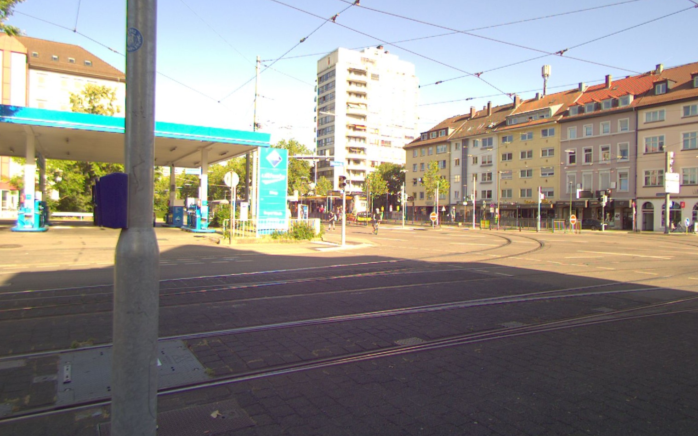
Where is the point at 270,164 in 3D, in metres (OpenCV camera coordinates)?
(-3.43, -2.25, 19.69)

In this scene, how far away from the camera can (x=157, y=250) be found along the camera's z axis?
46.9 ft

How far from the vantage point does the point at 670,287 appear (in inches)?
340

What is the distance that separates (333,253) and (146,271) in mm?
6046

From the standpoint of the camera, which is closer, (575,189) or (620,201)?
(620,201)

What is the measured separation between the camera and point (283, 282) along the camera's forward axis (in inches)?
320

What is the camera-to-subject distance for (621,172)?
57606 millimetres

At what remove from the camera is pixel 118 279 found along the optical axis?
823 centimetres

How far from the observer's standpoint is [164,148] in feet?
89.9

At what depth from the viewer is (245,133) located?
23314 mm

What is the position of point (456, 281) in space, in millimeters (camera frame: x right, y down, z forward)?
(1998, 1140, 8565)

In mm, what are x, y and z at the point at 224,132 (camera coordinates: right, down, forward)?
(-6336, -4211, 22780)

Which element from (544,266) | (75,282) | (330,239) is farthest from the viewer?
(330,239)

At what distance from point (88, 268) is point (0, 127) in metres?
15.6

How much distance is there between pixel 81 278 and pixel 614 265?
12266mm

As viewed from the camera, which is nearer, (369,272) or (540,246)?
(369,272)

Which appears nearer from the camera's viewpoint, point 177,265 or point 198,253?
point 177,265

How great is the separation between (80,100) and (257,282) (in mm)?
52371

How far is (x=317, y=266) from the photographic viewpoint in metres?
10.6

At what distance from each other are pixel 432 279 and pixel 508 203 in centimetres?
6464

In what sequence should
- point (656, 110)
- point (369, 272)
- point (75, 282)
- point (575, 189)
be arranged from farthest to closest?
1. point (575, 189)
2. point (656, 110)
3. point (369, 272)
4. point (75, 282)

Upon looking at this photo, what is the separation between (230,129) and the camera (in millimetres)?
22865

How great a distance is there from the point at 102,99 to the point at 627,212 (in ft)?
220
